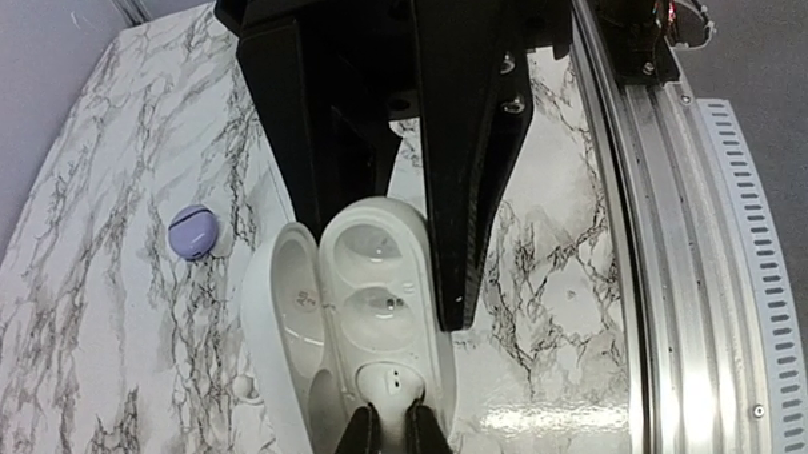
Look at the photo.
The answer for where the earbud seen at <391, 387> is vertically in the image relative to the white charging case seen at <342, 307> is down.
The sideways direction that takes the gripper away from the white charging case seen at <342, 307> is right.
